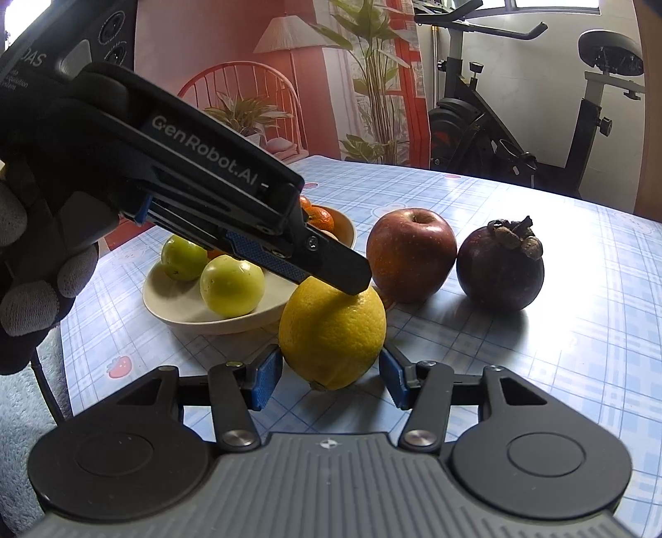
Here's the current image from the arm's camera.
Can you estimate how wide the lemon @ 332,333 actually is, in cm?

4.4 centimeters, roughly.

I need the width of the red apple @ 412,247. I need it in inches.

I'd estimate 2.3 inches.

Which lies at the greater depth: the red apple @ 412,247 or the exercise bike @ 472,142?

It's the exercise bike.

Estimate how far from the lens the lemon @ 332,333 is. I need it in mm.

119 millimeters or so.

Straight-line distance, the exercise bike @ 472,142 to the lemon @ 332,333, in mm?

1181 millimeters

